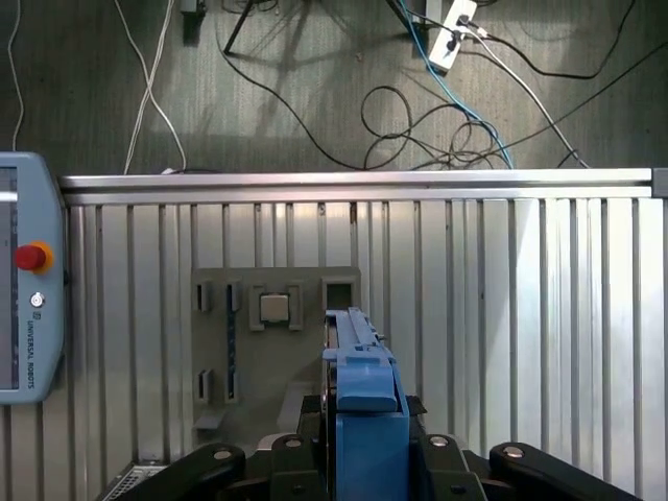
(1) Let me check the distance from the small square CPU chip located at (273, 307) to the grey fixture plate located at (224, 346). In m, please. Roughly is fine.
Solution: 0.08 meters.
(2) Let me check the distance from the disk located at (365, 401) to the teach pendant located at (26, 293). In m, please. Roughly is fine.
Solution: 0.51 meters.
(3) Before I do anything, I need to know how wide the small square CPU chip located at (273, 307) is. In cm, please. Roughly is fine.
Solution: 3 centimeters.
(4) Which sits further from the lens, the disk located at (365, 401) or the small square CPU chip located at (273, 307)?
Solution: The small square CPU chip.
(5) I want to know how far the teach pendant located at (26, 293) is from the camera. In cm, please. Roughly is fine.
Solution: 48 centimeters.
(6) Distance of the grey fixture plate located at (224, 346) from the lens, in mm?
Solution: 508 millimeters.
